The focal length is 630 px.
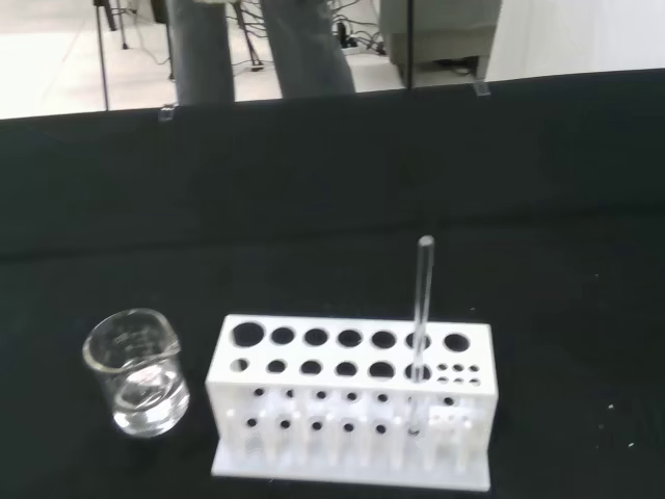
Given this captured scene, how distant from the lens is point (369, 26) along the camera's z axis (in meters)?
2.932

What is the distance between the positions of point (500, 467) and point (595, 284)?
252 millimetres

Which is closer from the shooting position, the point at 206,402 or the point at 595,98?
the point at 206,402

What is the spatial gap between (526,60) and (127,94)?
157.2 centimetres

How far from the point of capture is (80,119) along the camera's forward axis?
3.254 feet

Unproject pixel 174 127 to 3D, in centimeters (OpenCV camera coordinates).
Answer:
(-24.3, -18.6, 96.1)

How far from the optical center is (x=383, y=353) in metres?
0.516

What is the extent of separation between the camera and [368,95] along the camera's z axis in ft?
3.319

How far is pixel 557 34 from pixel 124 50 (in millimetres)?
1999

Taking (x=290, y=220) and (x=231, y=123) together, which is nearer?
(x=290, y=220)

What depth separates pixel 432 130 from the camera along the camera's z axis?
926 mm

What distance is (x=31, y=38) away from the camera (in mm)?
2952

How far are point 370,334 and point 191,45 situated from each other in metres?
1.392

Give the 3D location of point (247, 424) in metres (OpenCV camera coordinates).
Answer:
(-0.077, 0.153, 0.559)

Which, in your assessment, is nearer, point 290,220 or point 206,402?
point 206,402

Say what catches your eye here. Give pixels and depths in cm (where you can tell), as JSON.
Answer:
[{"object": "rod", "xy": [422, 312], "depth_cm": 42.9}, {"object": "rack", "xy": [353, 399]}]

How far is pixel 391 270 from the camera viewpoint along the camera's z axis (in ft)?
2.338

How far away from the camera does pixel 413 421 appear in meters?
0.547
